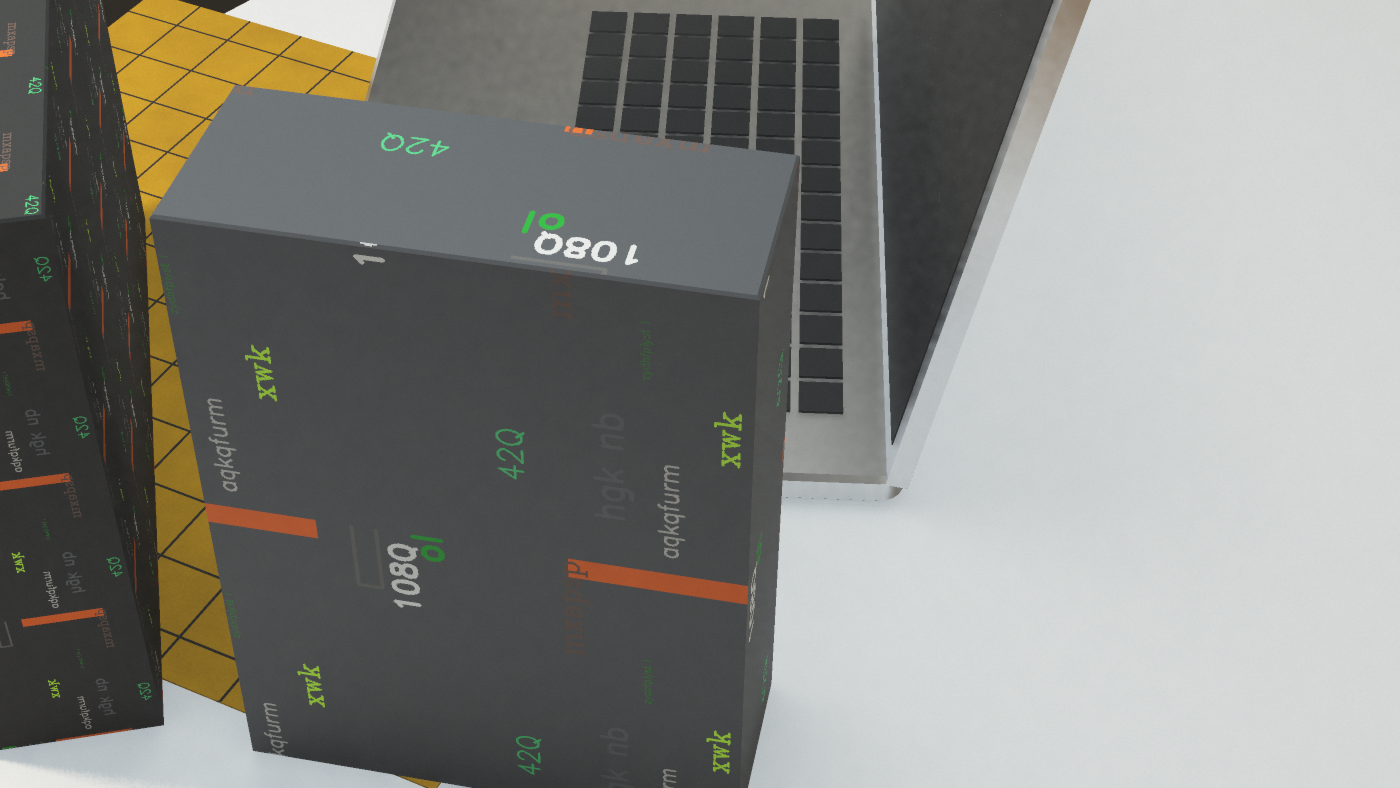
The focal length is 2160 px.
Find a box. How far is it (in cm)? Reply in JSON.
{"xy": [487, 436], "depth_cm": 56.0}
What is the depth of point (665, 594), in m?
0.59
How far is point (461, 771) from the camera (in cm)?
65.7
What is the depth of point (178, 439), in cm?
77.7
